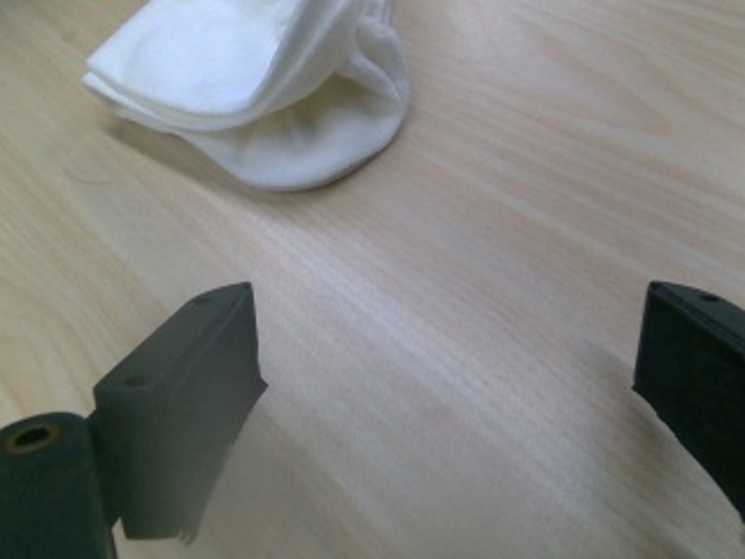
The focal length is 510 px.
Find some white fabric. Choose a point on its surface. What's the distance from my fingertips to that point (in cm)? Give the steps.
Where the fingertips would meet: pixel (441, 308), depth ≈ 11.2 cm
White fabric: pixel (266, 78), depth ≈ 12.7 cm
Ahead = object depth − fingertip depth = 12.7 − 11.2 = 1.5 cm
Right of the fingertips ≈ -4.3 cm
Down from the fingertips ≈ -5.7 cm
Distance = √(ahead² + right² + down²) = √(1.5² + (-4.3)² + (-5.7)²) = 7.3 cm
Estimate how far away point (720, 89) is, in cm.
15.2
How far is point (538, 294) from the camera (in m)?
0.123
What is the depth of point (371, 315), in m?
0.125
